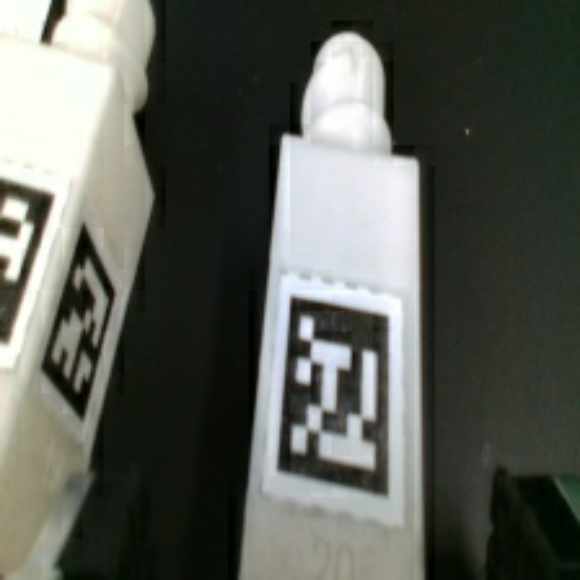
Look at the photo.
camera range to the spot at (151, 363) - 10.7 cm
lens-to-spot at (557, 216) distance - 12.3 cm
the spot at (218, 239) observed depth - 11.8 cm
nearer the camera, the spot at (221, 146) or the spot at (539, 423) - the spot at (539, 423)
